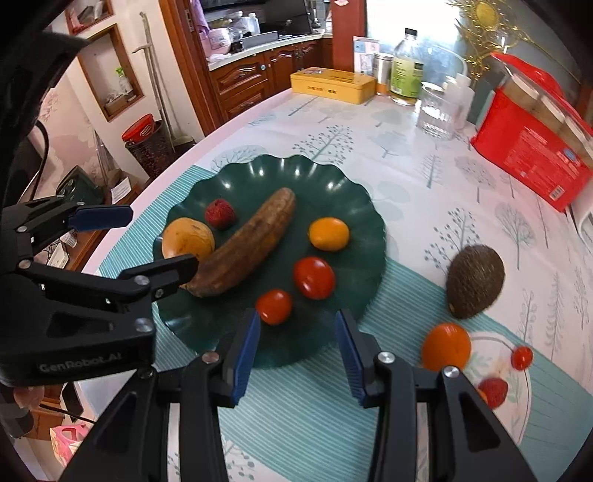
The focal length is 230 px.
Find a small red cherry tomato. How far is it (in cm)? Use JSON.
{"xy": [314, 277], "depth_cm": 18.2}
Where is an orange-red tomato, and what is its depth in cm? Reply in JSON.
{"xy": [274, 305], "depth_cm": 17.6}
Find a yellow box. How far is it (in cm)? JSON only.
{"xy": [351, 87], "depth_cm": 36.6}
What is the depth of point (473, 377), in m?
0.144
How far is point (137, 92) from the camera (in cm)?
83.8
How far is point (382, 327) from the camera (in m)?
0.184
